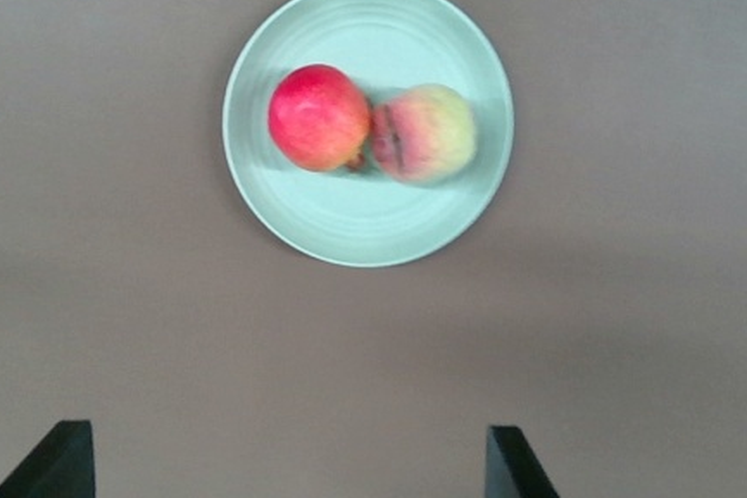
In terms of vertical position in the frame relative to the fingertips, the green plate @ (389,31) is further up.
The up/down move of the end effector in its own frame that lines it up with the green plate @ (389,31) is 5.8 in up.
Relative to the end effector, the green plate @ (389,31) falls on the right.
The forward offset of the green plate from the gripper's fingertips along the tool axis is 15.2 in.
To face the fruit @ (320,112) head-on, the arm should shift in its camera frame up.
